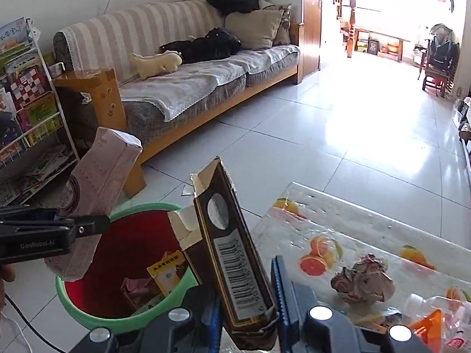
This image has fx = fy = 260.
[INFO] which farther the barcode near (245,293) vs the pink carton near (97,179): the pink carton
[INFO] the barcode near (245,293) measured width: 1 cm
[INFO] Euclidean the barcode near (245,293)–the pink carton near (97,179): 18 cm
